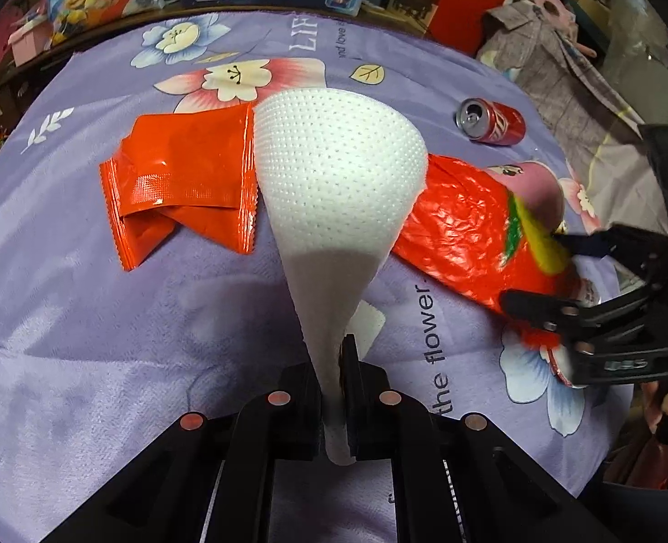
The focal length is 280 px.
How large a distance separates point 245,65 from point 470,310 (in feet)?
0.92

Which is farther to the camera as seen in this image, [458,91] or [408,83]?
[458,91]

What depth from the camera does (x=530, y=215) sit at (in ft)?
0.51

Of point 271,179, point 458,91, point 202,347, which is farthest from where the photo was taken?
point 458,91

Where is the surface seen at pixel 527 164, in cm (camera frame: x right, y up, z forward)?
(15.9, 8.8, 17.8)

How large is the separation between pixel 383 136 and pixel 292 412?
0.09m

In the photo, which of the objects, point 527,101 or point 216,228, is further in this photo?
point 527,101

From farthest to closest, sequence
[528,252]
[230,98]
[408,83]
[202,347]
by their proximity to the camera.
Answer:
[408,83] → [230,98] → [528,252] → [202,347]

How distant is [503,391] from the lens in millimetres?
148

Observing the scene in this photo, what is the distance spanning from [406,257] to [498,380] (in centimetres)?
10.4

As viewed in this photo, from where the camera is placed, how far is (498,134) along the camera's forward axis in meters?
0.26

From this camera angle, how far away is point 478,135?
0.27 m

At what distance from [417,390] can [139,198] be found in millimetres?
166

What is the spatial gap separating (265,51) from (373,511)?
449 millimetres

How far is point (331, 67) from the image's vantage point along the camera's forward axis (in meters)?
0.23

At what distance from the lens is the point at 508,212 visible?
0.483 ft

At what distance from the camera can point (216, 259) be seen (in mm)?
135

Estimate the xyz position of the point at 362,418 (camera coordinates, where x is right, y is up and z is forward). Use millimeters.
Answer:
(8, -42, 73)

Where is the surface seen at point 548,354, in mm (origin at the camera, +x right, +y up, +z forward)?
(179, -68, 175)

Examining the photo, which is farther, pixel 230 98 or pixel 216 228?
pixel 230 98

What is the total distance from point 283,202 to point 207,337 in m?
0.07

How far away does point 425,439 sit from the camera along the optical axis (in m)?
0.06

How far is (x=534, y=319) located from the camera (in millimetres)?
122
